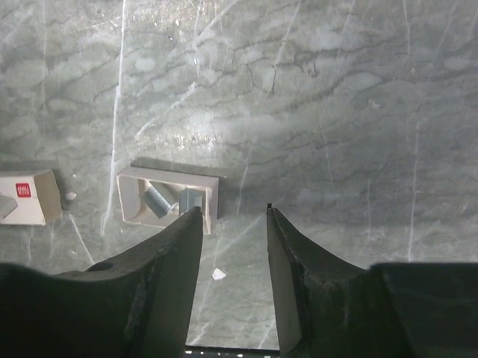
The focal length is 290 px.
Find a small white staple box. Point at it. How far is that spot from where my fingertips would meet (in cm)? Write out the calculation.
Where the fingertips would meet: at (234, 214), depth: about 14.9 cm
Small white staple box: at (33, 189), depth: about 16.3 cm
Forward = object depth - fingertip depth = 16.3 - 14.9 = 1.4 cm
Right of the fingertips: about -11.3 cm
Down from the fingertips: about -1.2 cm
Straight-line distance = sqrt(forward^2 + right^2 + down^2) = sqrt(1.4^2 + (-11.3)^2 + (-1.2)^2) = 11.4 cm
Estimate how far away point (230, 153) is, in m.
0.16
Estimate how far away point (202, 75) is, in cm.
14.2
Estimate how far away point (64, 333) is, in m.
0.04
